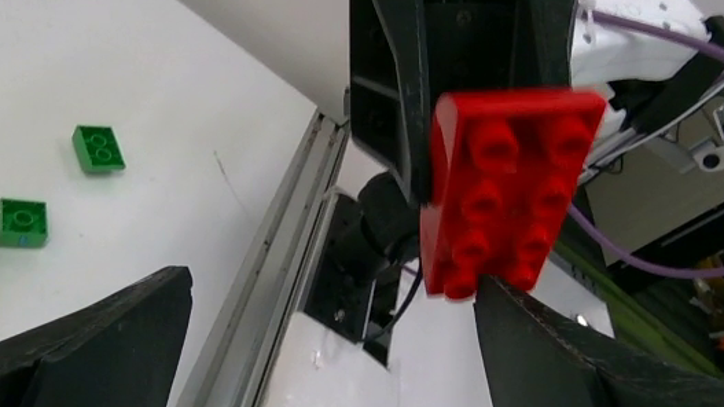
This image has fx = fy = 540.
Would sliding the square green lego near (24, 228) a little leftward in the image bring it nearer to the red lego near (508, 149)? No
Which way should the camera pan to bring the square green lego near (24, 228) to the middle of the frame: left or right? Left
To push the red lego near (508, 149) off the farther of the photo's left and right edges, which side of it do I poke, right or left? Right
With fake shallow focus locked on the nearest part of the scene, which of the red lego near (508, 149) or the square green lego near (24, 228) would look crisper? The red lego
